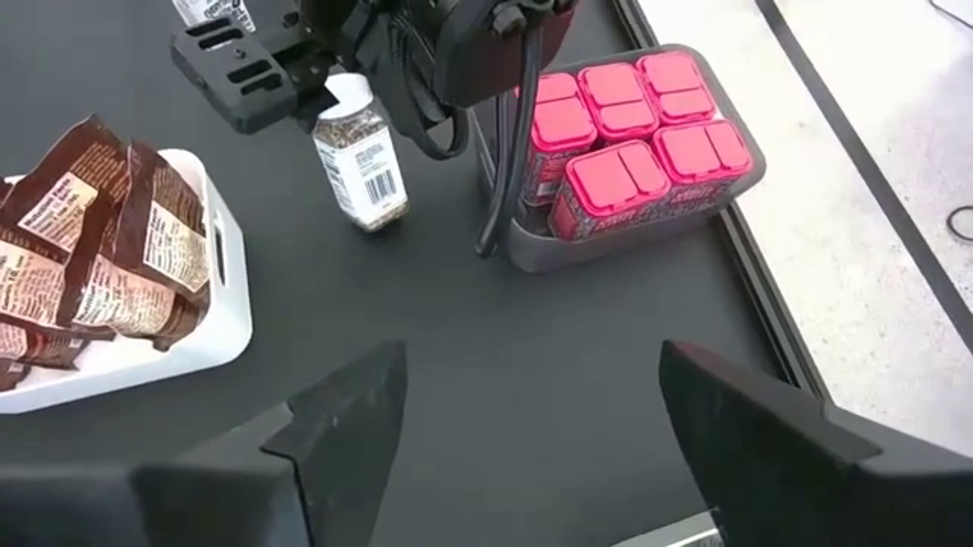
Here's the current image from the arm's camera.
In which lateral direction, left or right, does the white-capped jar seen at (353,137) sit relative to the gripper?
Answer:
Left, as far as I can tell.
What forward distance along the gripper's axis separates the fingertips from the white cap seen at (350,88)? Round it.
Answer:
24 centimetres ahead.
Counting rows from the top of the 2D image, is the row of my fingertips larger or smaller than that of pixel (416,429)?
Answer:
The row number is smaller for the fingertips.
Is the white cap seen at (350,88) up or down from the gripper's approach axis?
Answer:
Move up.
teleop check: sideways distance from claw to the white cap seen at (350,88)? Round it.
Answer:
My estimate is 10 centimetres to the left.
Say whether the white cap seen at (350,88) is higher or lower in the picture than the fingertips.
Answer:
The white cap seen at (350,88) is higher in the picture.
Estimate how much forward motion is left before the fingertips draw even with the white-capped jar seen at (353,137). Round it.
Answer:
Approximately 24 centimetres.
